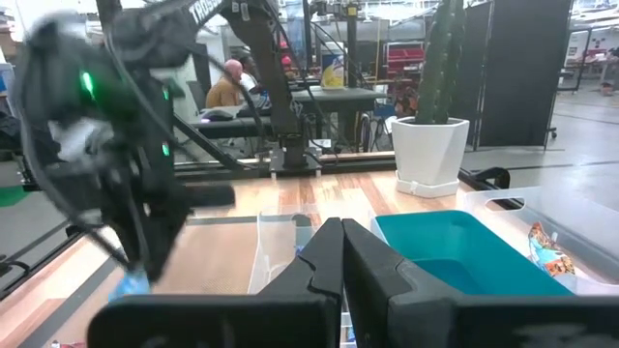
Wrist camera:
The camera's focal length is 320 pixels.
Input: Is the teal tub located at (x=441, y=238) left or right of the robot hand? Answer in a sentence.
Output: From the hand's current position, the teal tub located at (x=441, y=238) is to the right.
Input: on the wrist cam picture how far up or down is the teal tub located at (x=441, y=238) from where the fingers aim
Roughly is fine. Answer in a sentence.
Output: To line the gripper up with the teal tub located at (x=441, y=238) in its own frame, it must move 6 in down.
Input: how far do I still have to push forward to be even with the teal tub located at (x=441, y=238)
Roughly is fine. Answer in a sentence.
Output: To be level with the teal tub located at (x=441, y=238), the gripper must still advance 10 in.
